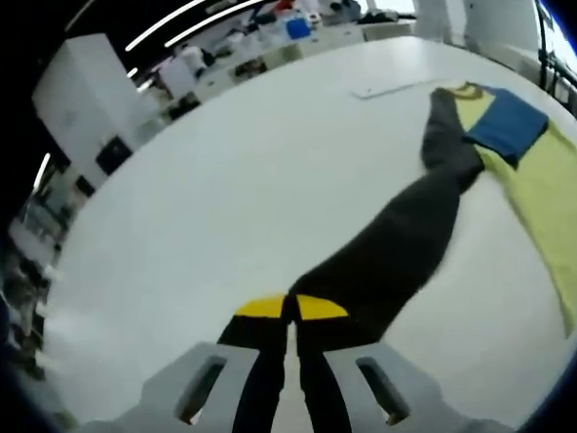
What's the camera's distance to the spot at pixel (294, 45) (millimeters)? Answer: Roughly 1622 millimeters
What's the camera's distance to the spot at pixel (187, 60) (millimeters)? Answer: Roughly 2749 millimeters
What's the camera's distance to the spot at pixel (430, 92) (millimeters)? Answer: Roughly 274 millimeters
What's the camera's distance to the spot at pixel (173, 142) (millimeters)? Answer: Roughly 576 millimeters
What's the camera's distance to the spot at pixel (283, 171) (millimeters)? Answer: Roughly 269 millimeters
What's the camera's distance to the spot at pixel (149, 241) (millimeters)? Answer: Roughly 292 millimeters
